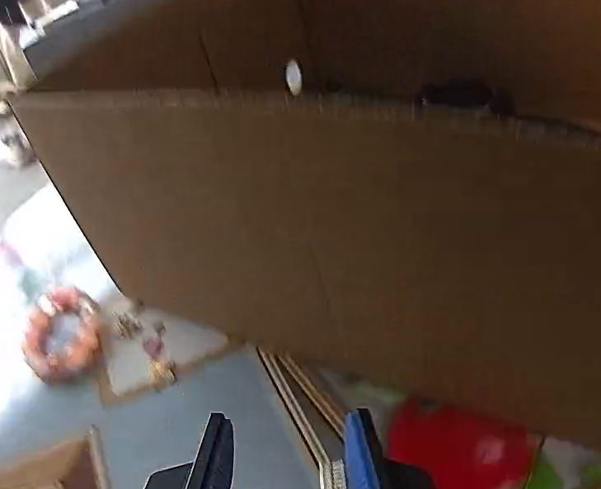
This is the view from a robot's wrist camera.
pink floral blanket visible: false
